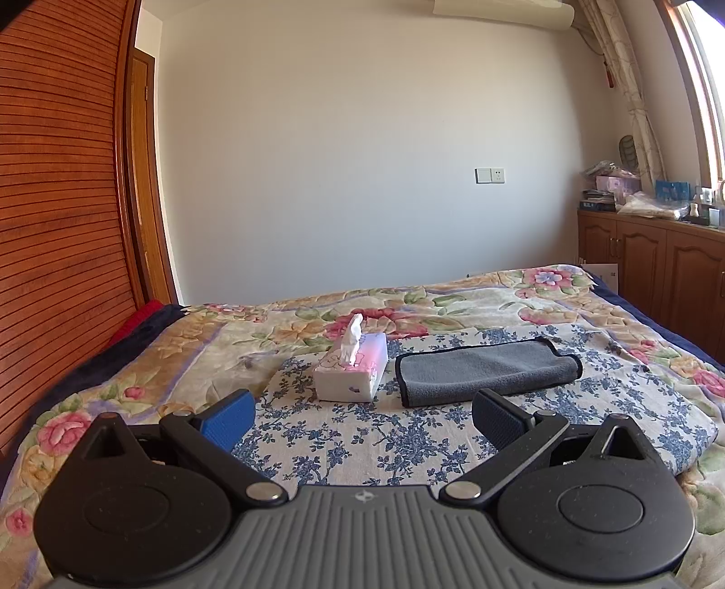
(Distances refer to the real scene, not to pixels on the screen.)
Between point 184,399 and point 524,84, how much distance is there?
2.147 m

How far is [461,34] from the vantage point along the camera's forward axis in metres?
1.381

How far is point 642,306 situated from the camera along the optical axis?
1.195m

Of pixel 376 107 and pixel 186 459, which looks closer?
pixel 186 459

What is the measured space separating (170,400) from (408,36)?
201.1cm

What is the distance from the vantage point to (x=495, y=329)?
678 mm

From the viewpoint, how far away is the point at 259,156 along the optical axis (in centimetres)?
163.7

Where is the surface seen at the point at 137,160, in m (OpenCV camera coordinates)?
(-1.267, -0.851, 1.411)

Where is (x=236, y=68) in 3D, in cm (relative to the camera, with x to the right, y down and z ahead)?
(-74.3, -141.3, 145.2)

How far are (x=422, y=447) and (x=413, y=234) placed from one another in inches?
59.84

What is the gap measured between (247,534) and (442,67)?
6.682 ft

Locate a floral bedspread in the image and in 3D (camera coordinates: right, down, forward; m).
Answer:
[499,299], at (0.385, -0.042, 0.928)

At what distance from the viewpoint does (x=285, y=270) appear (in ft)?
6.040

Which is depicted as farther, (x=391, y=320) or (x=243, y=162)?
(x=243, y=162)

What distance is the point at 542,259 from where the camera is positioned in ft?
5.838

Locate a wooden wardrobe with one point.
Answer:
(59,204)

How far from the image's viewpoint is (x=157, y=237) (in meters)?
1.641

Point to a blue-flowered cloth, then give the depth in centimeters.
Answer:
[385, 435], 40.8 centimeters

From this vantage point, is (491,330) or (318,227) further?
(318,227)

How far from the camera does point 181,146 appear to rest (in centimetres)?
159.2
